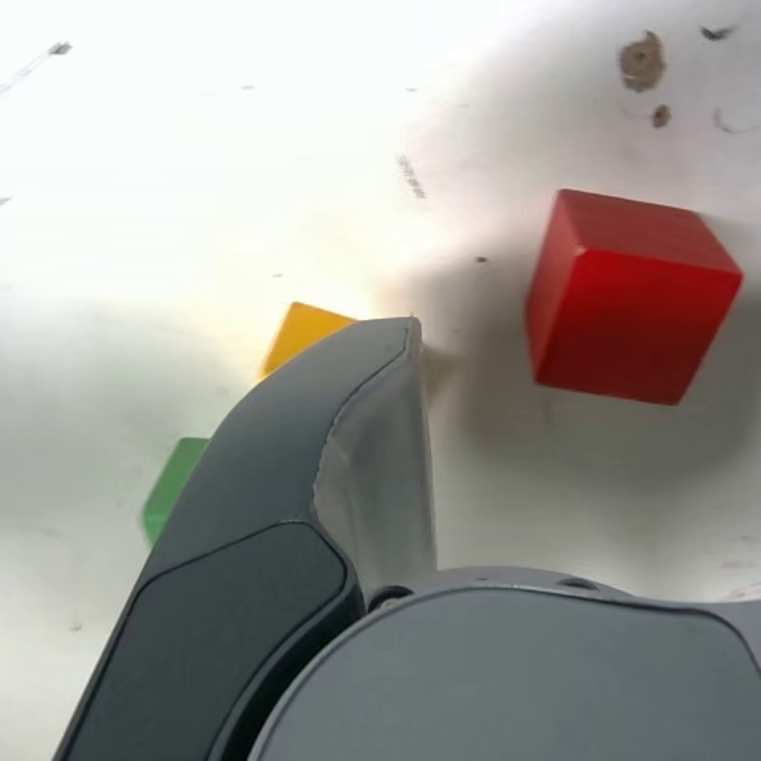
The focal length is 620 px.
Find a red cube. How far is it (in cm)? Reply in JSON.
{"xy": [628, 295], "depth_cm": 14.5}
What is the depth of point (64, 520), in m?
0.270
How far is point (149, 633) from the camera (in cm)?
6.6
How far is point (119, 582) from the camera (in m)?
0.296
